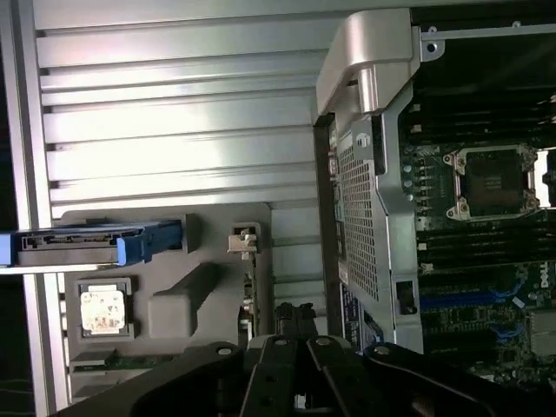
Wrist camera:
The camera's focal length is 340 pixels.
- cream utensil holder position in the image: no cream utensil holder visible
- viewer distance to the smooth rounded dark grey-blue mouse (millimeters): not found
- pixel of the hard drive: (88,244)
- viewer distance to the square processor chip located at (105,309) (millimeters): 345
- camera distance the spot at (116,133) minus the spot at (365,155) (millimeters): 149
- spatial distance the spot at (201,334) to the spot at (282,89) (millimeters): 275
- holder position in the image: (175,304)
